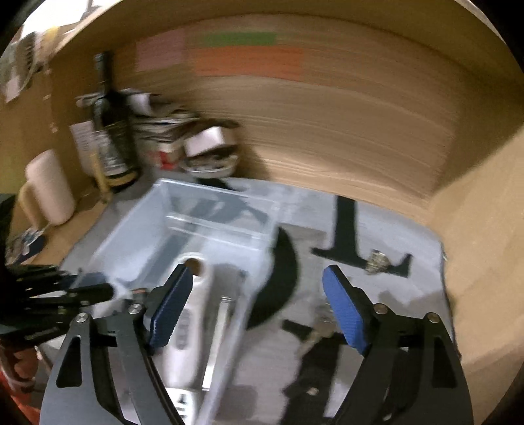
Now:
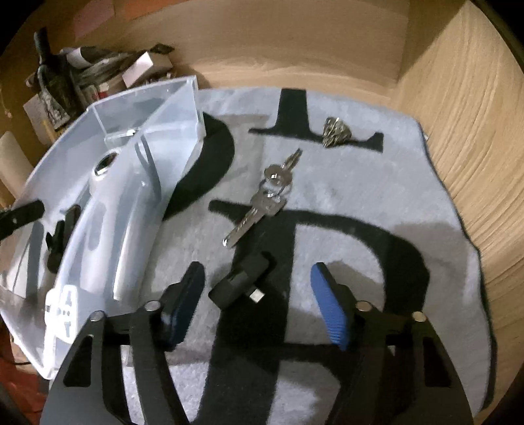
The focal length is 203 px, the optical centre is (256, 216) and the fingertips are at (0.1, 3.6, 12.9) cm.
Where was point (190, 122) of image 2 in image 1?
[266, 237]
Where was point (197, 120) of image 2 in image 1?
[271, 235]
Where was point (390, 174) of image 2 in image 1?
[411, 297]
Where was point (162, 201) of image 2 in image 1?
[245, 313]
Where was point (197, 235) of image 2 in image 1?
[272, 347]
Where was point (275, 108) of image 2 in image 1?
[331, 223]
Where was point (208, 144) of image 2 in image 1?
[276, 258]
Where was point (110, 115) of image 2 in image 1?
[178, 196]
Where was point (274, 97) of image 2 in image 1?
[330, 209]
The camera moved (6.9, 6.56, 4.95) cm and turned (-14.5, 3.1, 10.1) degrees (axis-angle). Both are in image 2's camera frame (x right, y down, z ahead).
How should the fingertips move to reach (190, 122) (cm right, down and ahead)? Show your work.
Same point in image 1: (266, 237)
Lens distortion: too large to triangulate
Estimated depth ≈ 19.6 cm
Right of the camera ≈ -7.2 cm
Down from the camera ≈ -10.4 cm
From the fingertips = (right, down, depth) − fingertips = (-7.2, -10.4, 19.6) − (0.1, 3.6, 12.9) = (-7.3, -14.0, 6.7) cm
Is that point where the fingertips would close? no
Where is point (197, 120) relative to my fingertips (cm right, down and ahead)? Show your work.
Same point in image 1: (271, 235)
Lens distortion: too large to triangulate
Estimated depth ≈ 20.4 cm
Right of the camera ≈ -6.6 cm
Down from the camera ≈ -10.9 cm
From the fingertips = (right, down, depth) − fingertips = (-6.6, -10.9, 20.4) − (0.1, 3.6, 12.9) = (-6.7, -14.5, 7.5) cm
Is that point where the fingertips would close? no
